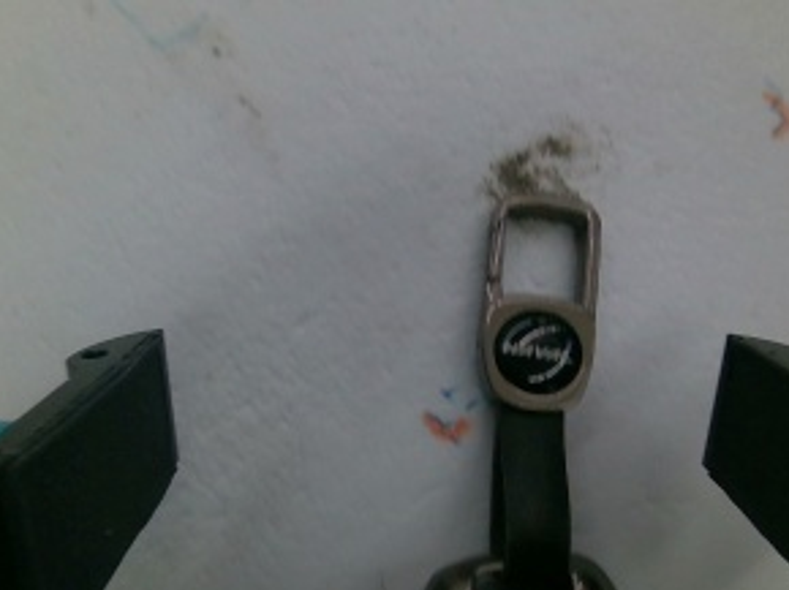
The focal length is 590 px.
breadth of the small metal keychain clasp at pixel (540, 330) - 2 centimeters.
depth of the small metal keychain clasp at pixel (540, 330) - 11 centimeters.
